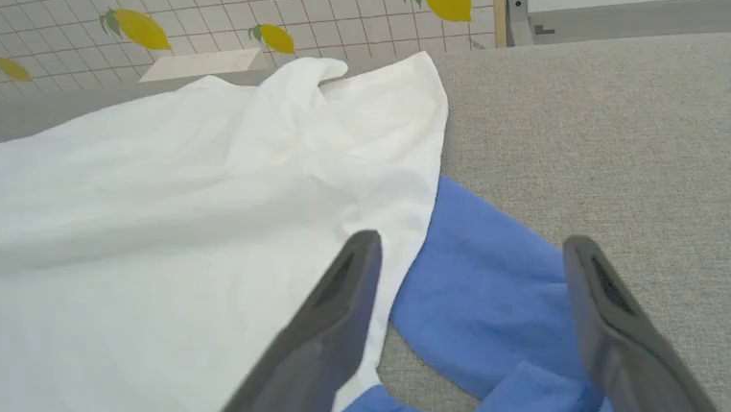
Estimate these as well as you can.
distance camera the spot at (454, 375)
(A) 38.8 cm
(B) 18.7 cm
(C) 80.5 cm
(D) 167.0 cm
B
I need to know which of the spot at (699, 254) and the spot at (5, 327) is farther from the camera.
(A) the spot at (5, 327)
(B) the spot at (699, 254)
A
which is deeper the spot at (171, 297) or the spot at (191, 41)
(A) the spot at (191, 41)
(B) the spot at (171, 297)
A
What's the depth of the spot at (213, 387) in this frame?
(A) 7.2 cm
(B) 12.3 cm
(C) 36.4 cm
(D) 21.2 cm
D
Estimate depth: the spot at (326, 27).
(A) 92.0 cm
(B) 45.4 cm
A
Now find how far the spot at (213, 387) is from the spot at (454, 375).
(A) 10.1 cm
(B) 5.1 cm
A
